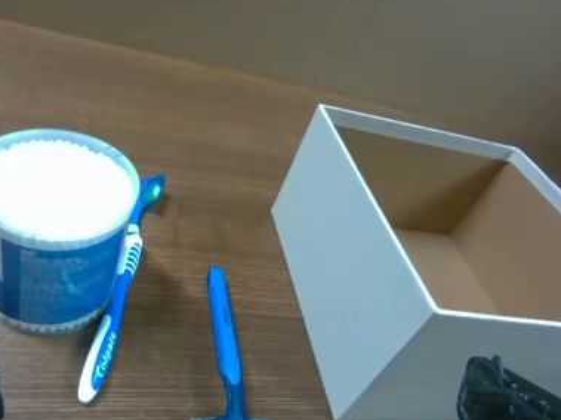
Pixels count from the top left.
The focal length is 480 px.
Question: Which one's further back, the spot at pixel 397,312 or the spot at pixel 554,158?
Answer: Seen from the camera, of the spot at pixel 397,312 and the spot at pixel 554,158 the further one is the spot at pixel 554,158.

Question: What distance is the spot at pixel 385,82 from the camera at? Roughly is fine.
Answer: Along the camera's viewing axis, the spot at pixel 385,82 is 0.67 metres out.

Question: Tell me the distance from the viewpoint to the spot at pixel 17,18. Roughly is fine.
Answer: The camera sees the spot at pixel 17,18 at a depth of 0.50 metres.

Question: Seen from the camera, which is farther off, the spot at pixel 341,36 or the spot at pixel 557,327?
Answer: Of the two, the spot at pixel 341,36 and the spot at pixel 557,327, the farther is the spot at pixel 341,36.

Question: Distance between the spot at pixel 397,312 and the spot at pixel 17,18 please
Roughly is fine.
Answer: The spot at pixel 397,312 and the spot at pixel 17,18 are 0.51 metres apart.

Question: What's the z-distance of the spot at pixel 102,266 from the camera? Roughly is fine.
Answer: The spot at pixel 102,266 lies at roughly 0.23 metres from the camera.

